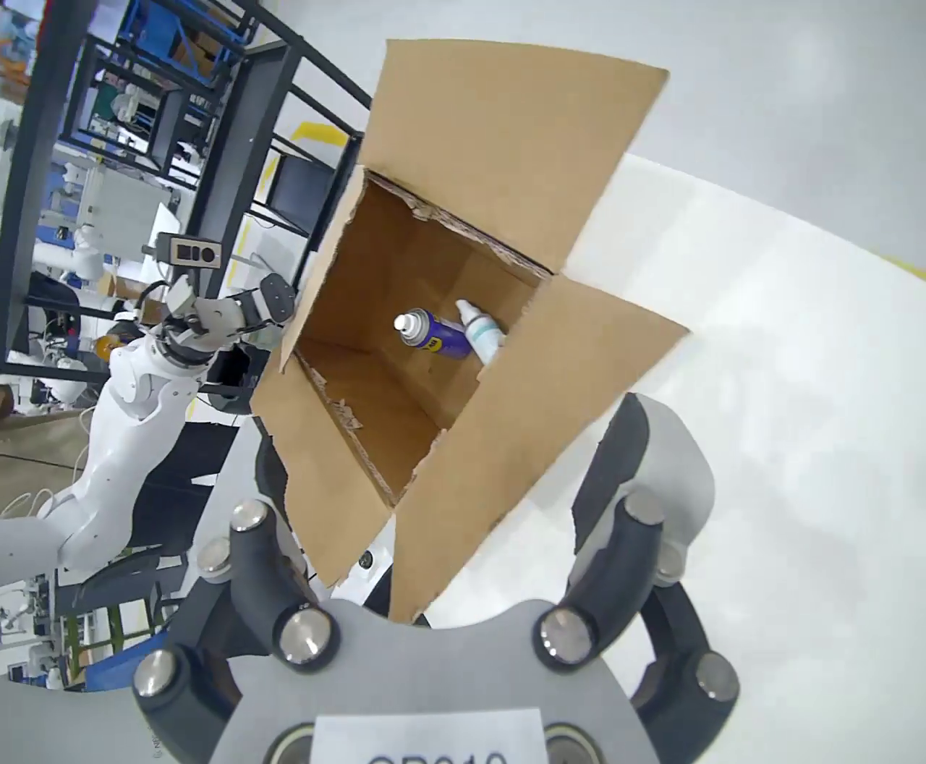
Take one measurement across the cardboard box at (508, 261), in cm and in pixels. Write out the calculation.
Real span ≈ 39.2 cm
Opposite edges: (394, 562), (588, 54)
Apparent span = √((588 − 394)² + (562 − 54)²) = 544 px
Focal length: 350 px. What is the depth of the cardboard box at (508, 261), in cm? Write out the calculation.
Depth = focal length × real span ÷ apparent span = 350 × 39.2 ÷ 544 = 25.2 cm
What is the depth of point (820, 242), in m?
0.263
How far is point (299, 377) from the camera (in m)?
0.423
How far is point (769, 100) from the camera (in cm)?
76.0
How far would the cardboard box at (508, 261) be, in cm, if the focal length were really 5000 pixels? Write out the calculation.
Depth = focal length × real span ÷ apparent span = 5000 × 39.2 ÷ 544 = 360.3 cm
